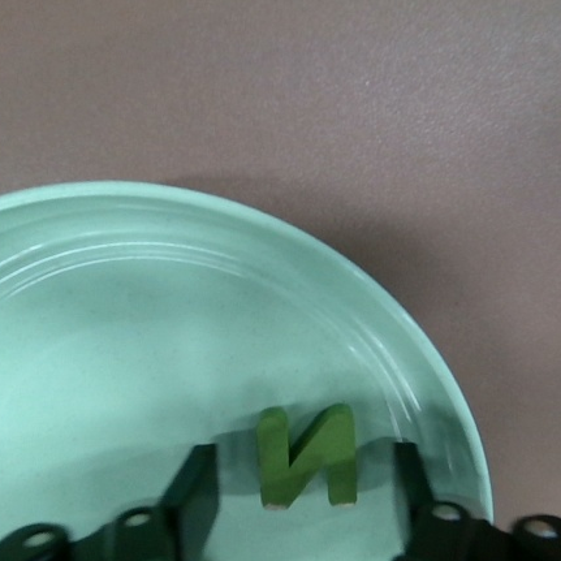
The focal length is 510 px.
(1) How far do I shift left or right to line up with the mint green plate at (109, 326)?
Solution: left by 57 millimeters
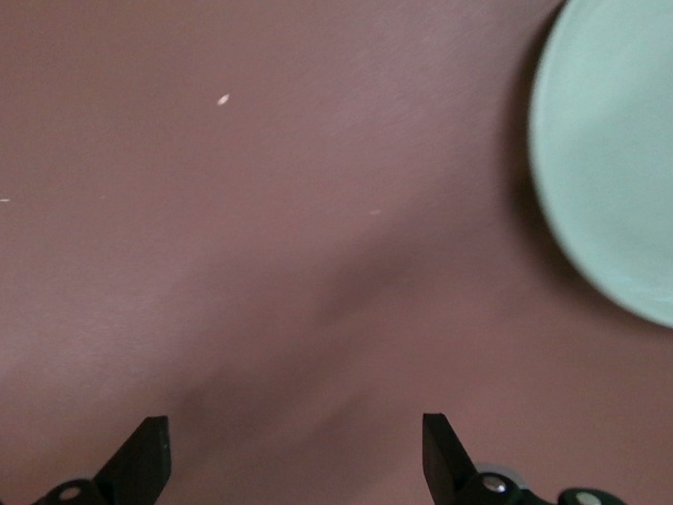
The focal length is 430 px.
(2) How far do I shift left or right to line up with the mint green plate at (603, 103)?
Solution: right by 149 millimeters
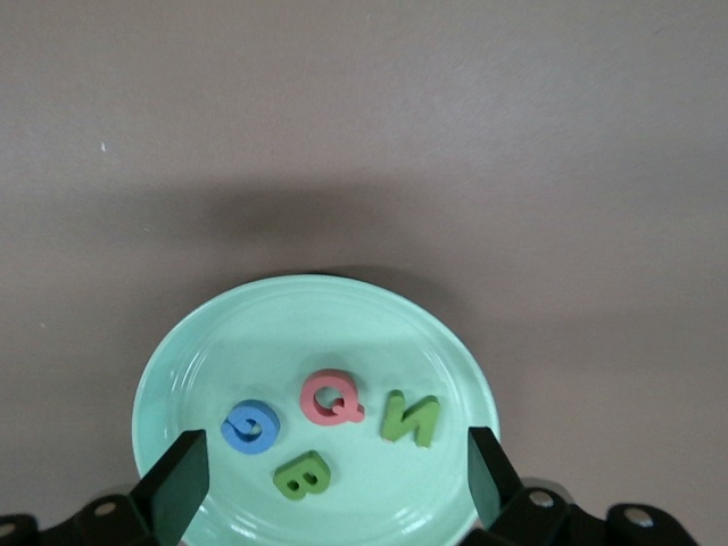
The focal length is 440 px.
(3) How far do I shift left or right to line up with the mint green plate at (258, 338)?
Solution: left by 48 millimeters
